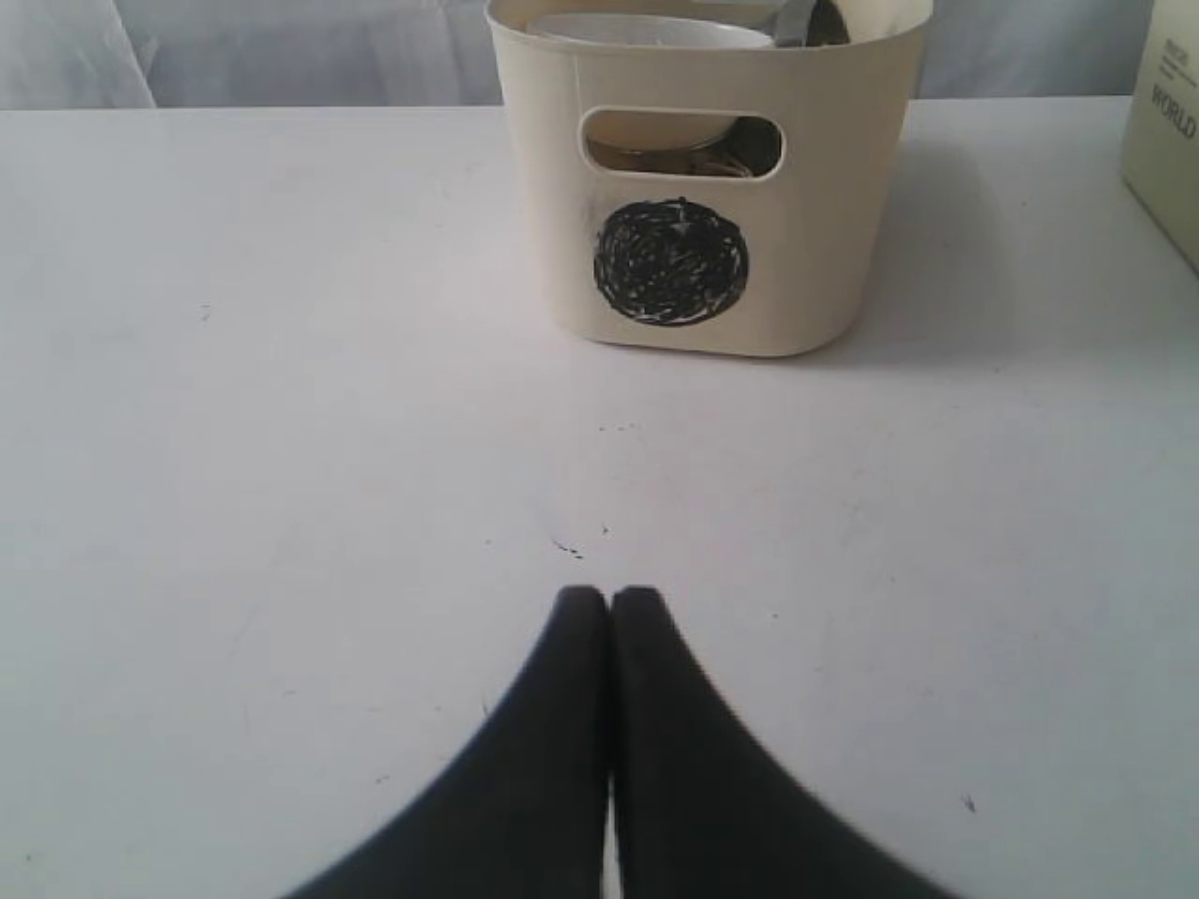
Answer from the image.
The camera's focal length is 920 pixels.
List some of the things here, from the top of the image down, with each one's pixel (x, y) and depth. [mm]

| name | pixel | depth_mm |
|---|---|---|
| white bowl | [651, 130] | 378 |
| beige box | [1160, 160] | 496 |
| beige plastic basket | [778, 263] | 381 |

